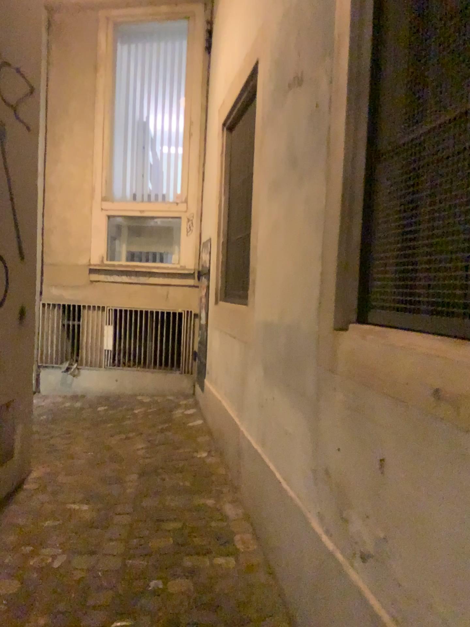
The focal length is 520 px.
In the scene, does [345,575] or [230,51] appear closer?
[345,575]

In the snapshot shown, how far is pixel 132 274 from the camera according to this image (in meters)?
4.83

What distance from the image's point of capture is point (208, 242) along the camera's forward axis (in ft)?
13.3

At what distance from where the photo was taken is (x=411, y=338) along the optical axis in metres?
1.14

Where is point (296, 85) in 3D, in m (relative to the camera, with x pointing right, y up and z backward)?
(0.23, 0.82, -1.92)

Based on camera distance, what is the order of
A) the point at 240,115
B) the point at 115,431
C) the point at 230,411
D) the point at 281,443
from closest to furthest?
the point at 281,443 < the point at 230,411 < the point at 240,115 < the point at 115,431

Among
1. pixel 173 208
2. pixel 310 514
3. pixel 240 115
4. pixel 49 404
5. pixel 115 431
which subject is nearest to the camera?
pixel 310 514

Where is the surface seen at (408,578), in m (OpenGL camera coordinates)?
(0.36, -0.56, -1.07)

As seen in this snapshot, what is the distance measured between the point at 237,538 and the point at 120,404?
242cm

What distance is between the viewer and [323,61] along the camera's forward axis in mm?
1656

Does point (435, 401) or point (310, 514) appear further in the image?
point (310, 514)

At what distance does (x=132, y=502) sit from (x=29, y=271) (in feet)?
4.12

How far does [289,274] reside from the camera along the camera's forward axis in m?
1.97

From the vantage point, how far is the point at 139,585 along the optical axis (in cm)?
193

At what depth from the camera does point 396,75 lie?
1.45 metres

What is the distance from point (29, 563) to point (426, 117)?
6.79ft

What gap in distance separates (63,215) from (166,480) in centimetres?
308

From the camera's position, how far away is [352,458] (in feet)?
4.45

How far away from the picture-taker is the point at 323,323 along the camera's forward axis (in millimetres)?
1595

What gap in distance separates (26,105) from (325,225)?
1.78m

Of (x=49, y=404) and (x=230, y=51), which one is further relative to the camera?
(x=49, y=404)

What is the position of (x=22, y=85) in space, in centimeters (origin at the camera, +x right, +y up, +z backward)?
(-104, 108, -253)

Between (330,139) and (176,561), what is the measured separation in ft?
5.58
